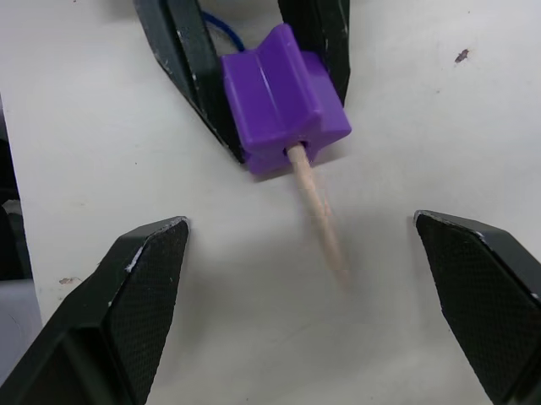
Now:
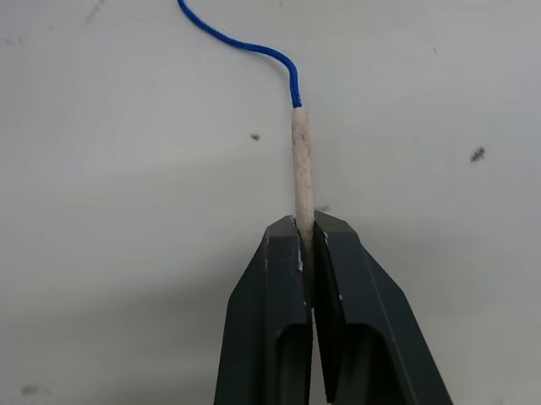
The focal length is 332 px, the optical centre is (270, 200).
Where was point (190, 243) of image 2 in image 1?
[195, 148]
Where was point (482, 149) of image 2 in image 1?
[466, 50]
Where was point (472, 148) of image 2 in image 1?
[456, 48]
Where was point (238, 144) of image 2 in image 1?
hidden
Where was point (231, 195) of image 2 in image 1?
hidden
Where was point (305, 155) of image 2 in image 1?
moved
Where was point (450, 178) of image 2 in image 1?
[435, 76]
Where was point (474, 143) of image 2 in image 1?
[457, 43]
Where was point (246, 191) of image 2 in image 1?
hidden
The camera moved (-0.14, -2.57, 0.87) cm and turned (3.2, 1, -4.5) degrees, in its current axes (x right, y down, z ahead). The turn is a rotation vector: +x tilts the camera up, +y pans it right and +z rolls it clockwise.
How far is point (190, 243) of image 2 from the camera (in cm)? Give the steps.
In image 1: (195, 148)
Lens distortion: small
Without the rotation = (195, 148) rotated by (-3.2, -1, 4.5) degrees = (193, 161)
Disparity in y = 161 - 243 = -82 px
Pixels from centre = 161 - 200 = -39 px
Depth = (focal length * move down - pixels from centre * move ahead) / disparity = (332 * (-2.57) - (-39) * 0.87) / (-82) = (-853.24 - (-33.93)) / (-82) = -819.31 / (-82) = 10.0 cm
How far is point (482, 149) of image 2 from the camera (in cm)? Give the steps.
In image 1: (466, 50)
Lens distortion: small
Without the rotation = (466, 50) rotated by (-3.2, -1, 4.5) degrees = (464, 88)
Disparity in y = 88 - 149 = -61 px
Pixels from centre = 88 - 200 = -112 px
Depth = (focal length * move down - pixels from centre * move ahead) / disparity = (332 * (-2.57) - (-112) * 0.87) / (-61) = (-853.24 - (-97.44)) / (-61) = -755.8 / (-61) = 12.4 cm
